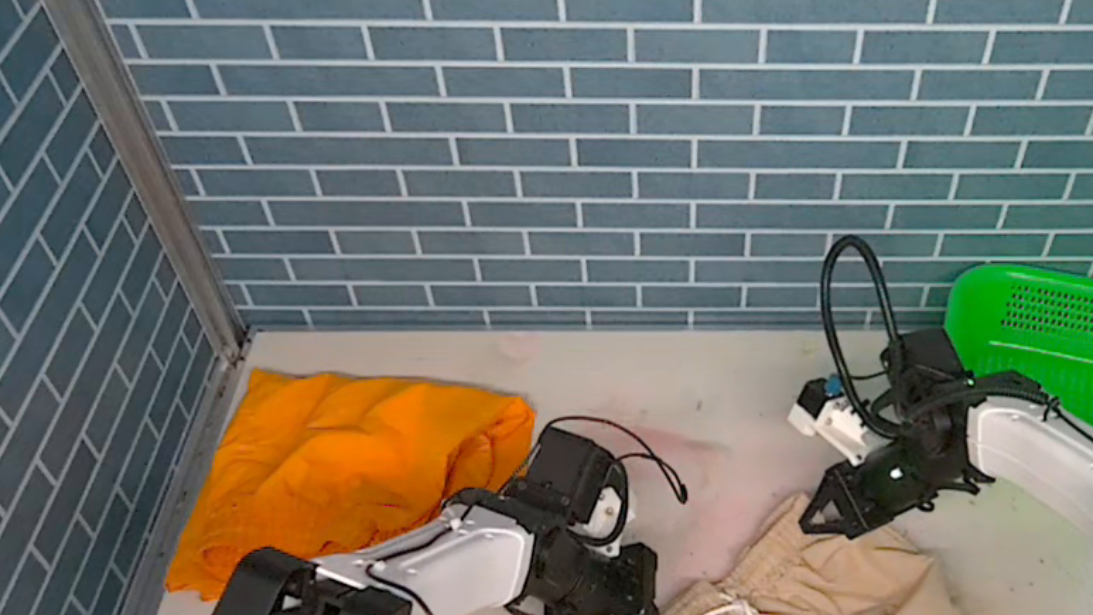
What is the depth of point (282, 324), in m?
1.291
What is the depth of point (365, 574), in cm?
56.3
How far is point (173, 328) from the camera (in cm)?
118.0
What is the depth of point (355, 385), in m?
1.154
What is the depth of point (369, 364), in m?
1.233
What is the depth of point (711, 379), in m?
1.222
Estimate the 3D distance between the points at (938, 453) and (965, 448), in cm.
5.1
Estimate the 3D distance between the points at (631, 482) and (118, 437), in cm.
53.4
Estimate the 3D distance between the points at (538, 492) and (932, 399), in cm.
31.1
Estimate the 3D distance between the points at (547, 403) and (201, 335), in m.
0.444
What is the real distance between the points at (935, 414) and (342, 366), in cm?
73.3
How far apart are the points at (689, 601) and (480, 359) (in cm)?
43.9
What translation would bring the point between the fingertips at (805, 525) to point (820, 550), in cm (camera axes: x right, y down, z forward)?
1.3, 2.3, -1.8
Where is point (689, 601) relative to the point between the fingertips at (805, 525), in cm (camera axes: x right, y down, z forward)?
-11.4, 6.6, -5.3
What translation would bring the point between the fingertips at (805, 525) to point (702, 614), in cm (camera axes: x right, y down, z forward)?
-10.2, 7.3, -8.0
